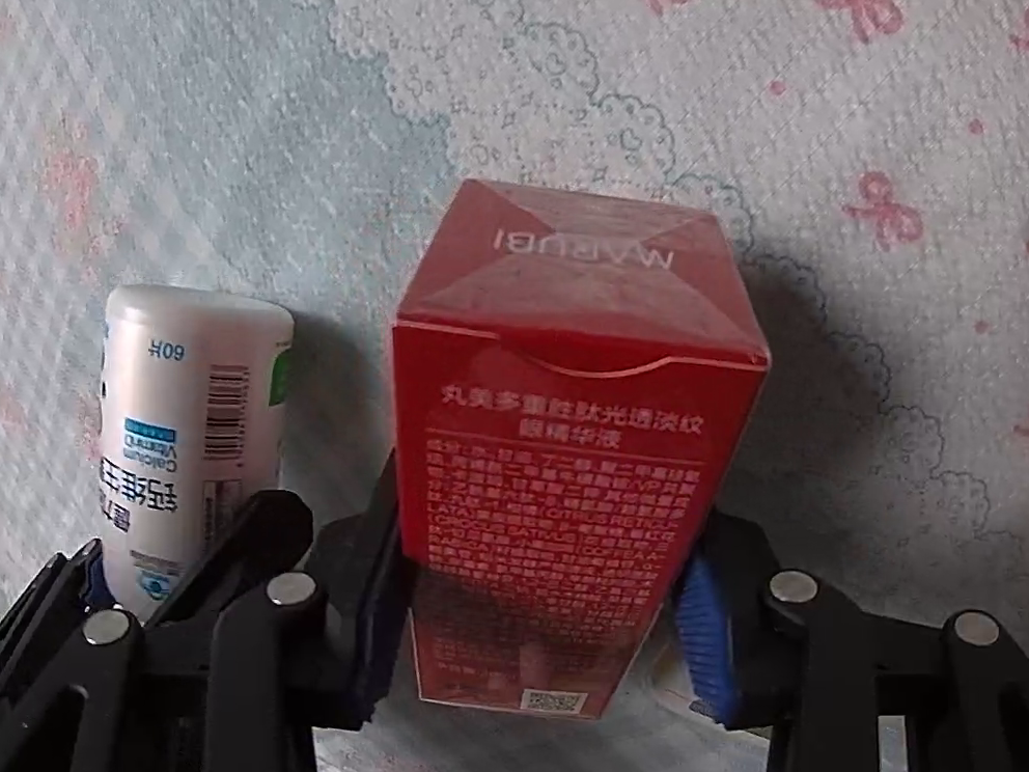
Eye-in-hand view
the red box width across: 4.1 centimeters
